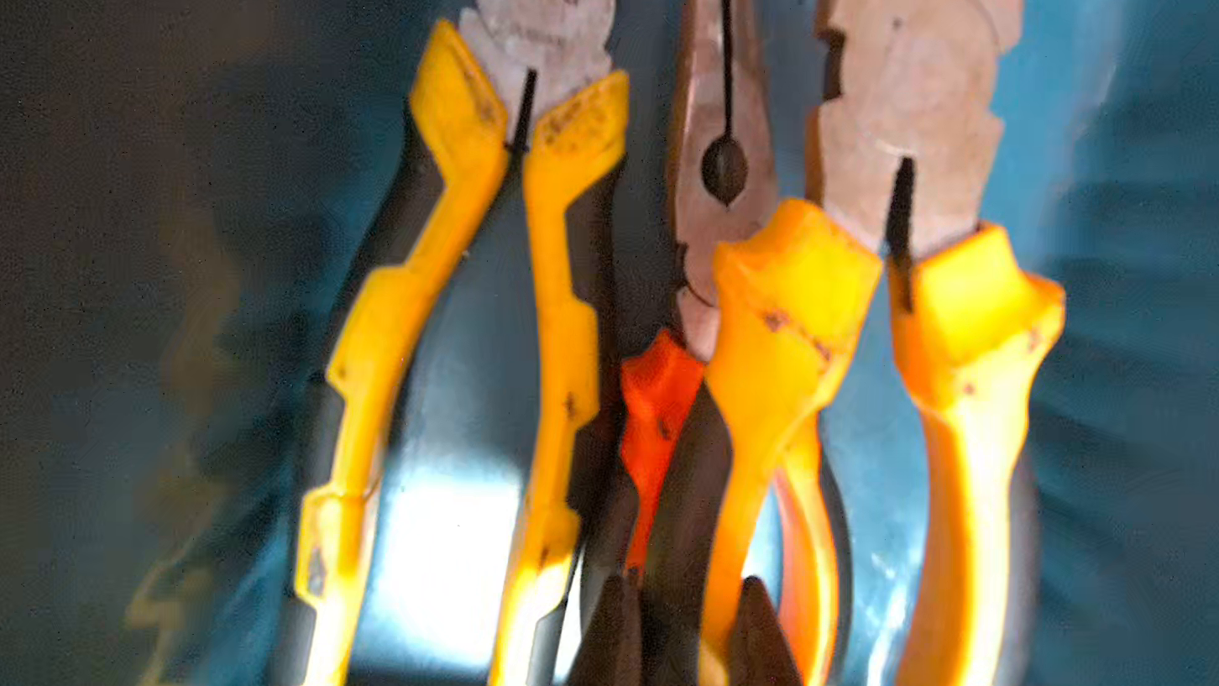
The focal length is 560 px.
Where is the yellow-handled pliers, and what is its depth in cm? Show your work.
Location: (918, 18)
Opposite edges: (715, 271), (1057, 336)
Size in pixels = sqrt((1057 - 715)^2 + (336 - 271)^2) = 348 px
Actual size: about 4.5 cm
Distance from the camera = focal length * actual size / size in pixels = 560 * 4.5 / 348 = 7.2 cm
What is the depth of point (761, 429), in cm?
7.2
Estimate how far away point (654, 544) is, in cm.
7.8
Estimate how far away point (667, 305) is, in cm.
11.0
